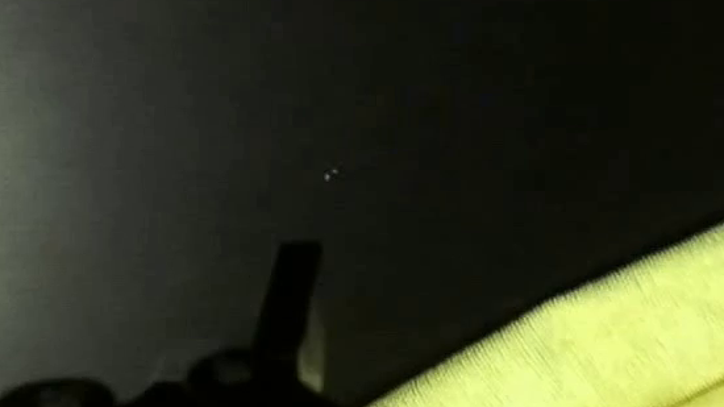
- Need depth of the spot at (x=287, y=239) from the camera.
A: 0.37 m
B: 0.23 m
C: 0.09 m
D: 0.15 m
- A
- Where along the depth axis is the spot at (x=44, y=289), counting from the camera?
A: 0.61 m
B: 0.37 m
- B
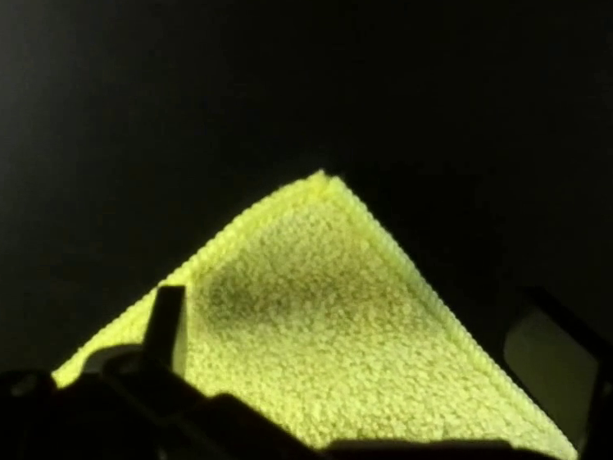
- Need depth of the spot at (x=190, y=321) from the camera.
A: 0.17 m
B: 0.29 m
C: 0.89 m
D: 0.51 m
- A
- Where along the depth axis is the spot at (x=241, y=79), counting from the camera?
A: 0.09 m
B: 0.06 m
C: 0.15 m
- C
